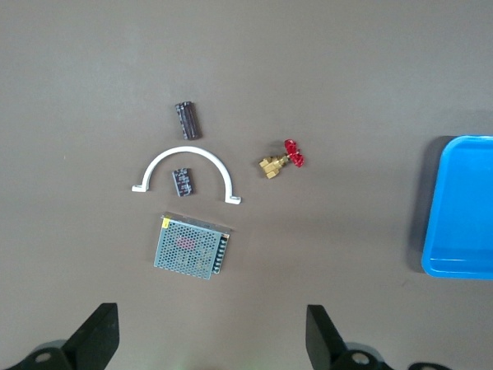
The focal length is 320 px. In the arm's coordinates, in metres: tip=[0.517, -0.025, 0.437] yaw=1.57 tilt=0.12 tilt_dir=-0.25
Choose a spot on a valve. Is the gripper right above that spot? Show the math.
Valve: pixel (272, 164)
Spot straight below the gripper: (233, 188)
Error right in the picture ≈ 0.071 m
Error up in the picture ≈ 0.044 m
Picture right, in the arm's axes = (cos(yaw), sin(yaw)) = (cos(1.57), sin(1.57)) = (0.001, 1.000)
Picture up, in the arm's axes = (-sin(yaw), cos(yaw)) = (-1.000, 0.001)
Move = error right × picture right + error up × picture up = 0.071 × (0.001, 1.000) + 0.044 × (-1.000, 0.001) = (-0.044, 0.071) m
Goal = tip + move = (0.517, -0.025) + (-0.044, 0.071) = (0.473, 0.046) m
Length of the move = √((-0.044)² + 0.071²) = 0.084 m
Lined up (within 0.02 m)? 0.084 ≥ 0.02, so no
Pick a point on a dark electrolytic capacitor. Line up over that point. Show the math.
Dark electrolytic capacitor: pixel (184, 109)
Spot straight below the gripper: (233, 188)
Error right in the picture ≈ -0.079 m
Error up in the picture ≈ 0.142 m
Picture right, in the arm's axes = (cos(yaw), sin(yaw)) = (cos(1.57), sin(1.57)) = (0.001, 1.000)
Picture up, in the arm's axes = (-sin(yaw), cos(yaw)) = (-1.000, 0.001)
Move = error right × picture right + error up × picture up = -0.079 × (0.001, 1.000) + 0.142 × (-1.000, 0.001) = (-0.142, -0.079) m
Goal = tip + move = (0.517, -0.025) + (-0.142, -0.079) = (0.375, -0.104) m
Length of the move = √((-0.142)² + (-0.079)²) = 0.162 m
Lined up before moving (within 0.02 m)? 0.162 ≥ 0.02, so no
